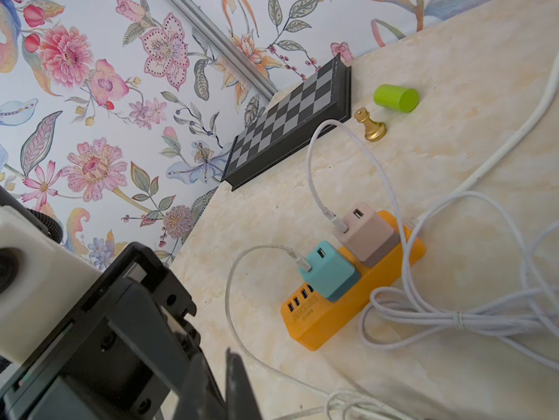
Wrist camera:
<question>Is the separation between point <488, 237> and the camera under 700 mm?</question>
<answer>Yes</answer>
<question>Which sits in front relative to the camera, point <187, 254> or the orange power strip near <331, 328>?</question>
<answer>The orange power strip near <331, 328></answer>
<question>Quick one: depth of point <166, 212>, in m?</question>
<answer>~0.802 m</answer>
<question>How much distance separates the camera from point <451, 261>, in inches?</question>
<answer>~12.2 in</answer>
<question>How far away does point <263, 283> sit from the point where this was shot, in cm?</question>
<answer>~47.0 cm</answer>
